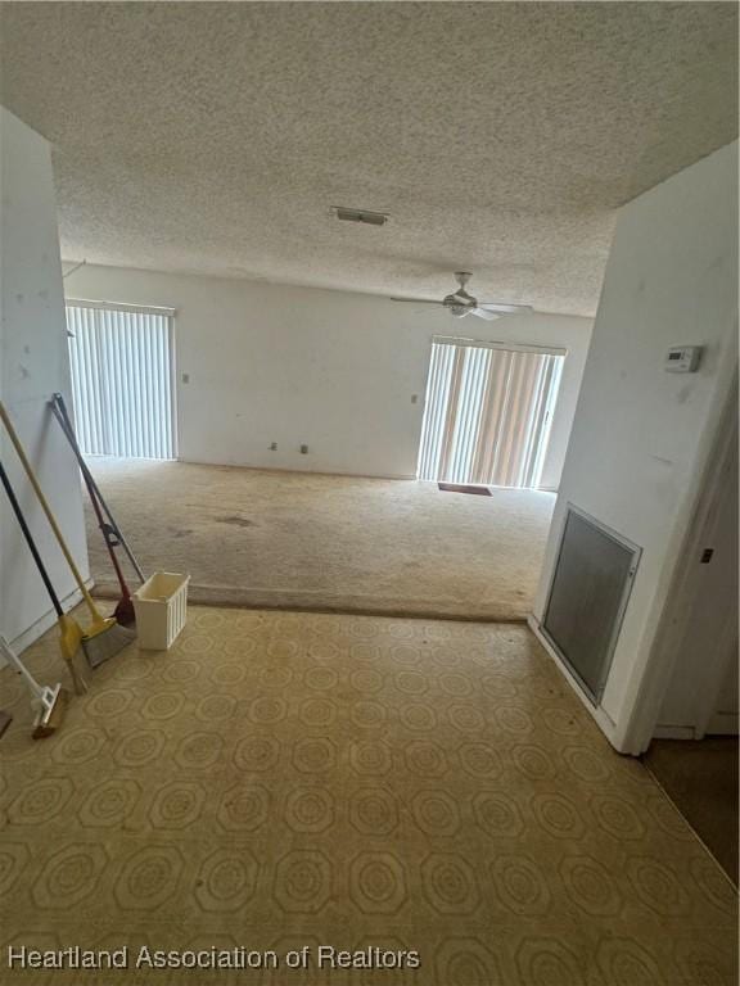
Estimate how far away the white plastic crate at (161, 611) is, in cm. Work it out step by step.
Edges: (161, 571), (161, 651)
Actual size ≈ 40.2 cm
Size in the image = 651 - 571 = 80 px
Focal length ≈ 410 px
Distance from the camera = focal length * actual size / size in the image = 410 * 40.2 / 80 = 206.0 cm
